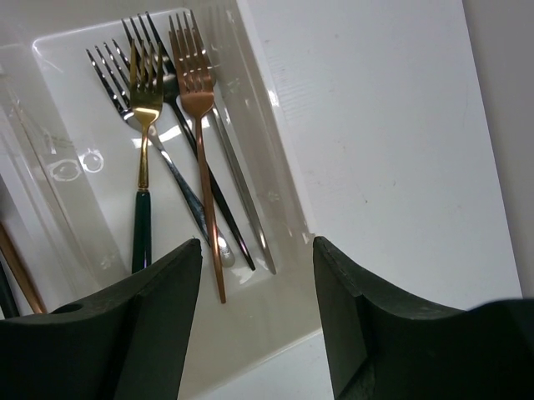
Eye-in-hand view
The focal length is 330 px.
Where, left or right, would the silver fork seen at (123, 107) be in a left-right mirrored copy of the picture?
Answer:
right
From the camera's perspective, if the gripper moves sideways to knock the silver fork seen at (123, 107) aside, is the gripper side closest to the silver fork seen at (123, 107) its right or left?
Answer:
left
